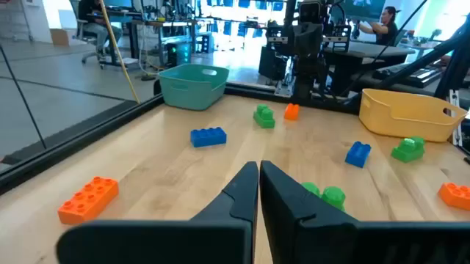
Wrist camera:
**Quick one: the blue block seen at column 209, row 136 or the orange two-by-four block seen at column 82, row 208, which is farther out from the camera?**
the blue block

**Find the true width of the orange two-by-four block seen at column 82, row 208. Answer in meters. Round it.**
about 0.04 meters

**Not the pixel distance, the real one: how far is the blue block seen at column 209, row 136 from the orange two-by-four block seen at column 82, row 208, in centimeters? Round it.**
about 24 centimeters

